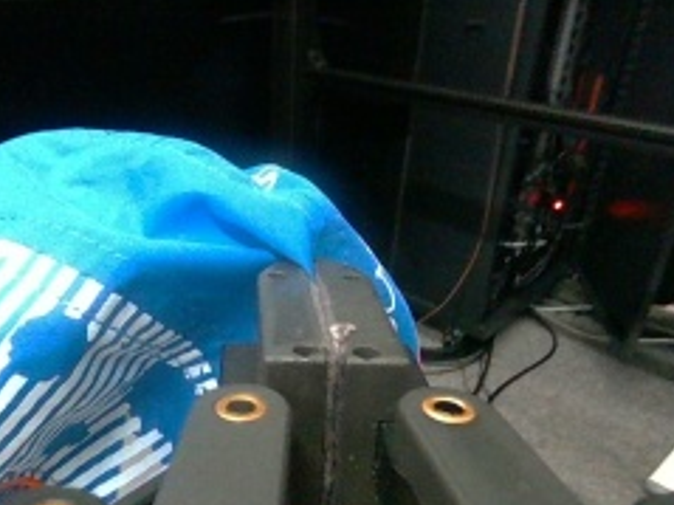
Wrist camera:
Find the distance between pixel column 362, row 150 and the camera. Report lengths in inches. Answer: 63.8
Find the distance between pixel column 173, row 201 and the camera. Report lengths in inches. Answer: 4.8
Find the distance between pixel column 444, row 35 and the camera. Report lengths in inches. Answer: 56.6
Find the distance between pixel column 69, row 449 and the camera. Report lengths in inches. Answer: 3.9
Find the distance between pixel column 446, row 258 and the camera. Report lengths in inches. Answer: 64.0
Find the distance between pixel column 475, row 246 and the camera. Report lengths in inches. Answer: 61.9
